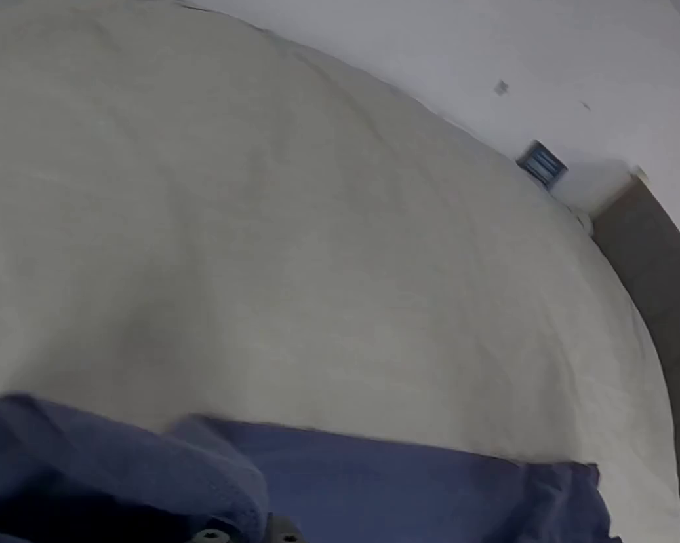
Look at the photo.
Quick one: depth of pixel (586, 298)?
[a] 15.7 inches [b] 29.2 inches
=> b
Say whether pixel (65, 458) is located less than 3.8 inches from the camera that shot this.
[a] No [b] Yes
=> a
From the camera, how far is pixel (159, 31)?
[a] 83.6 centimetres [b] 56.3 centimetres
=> b
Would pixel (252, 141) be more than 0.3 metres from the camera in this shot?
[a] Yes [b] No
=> a
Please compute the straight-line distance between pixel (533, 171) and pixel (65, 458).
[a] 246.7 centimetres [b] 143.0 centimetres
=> b
